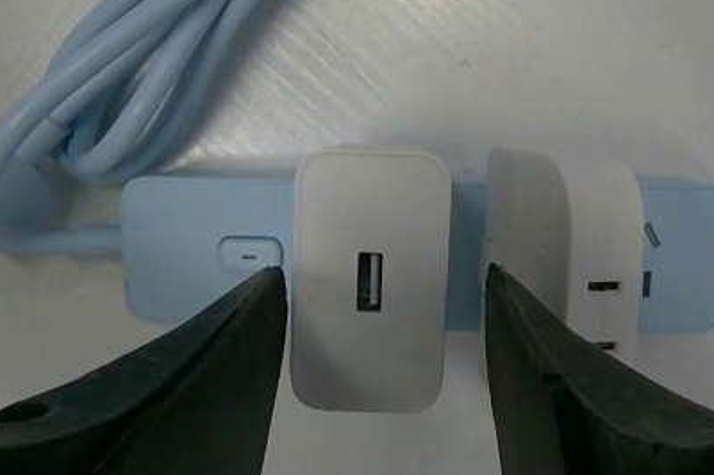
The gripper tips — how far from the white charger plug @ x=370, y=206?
approx 0.021 metres

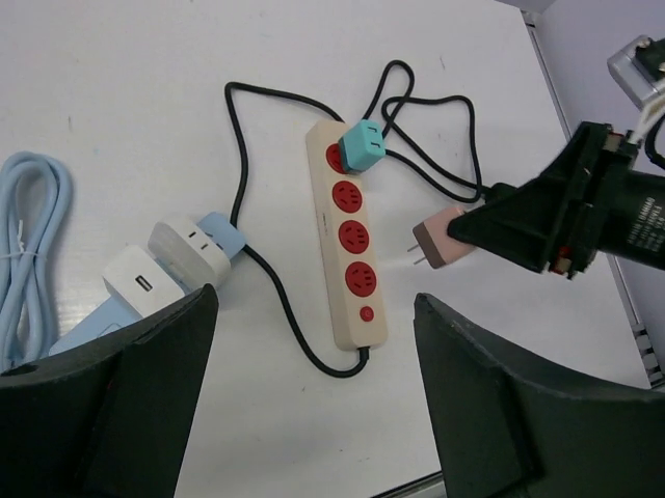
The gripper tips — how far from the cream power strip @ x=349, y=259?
approx 0.265 metres

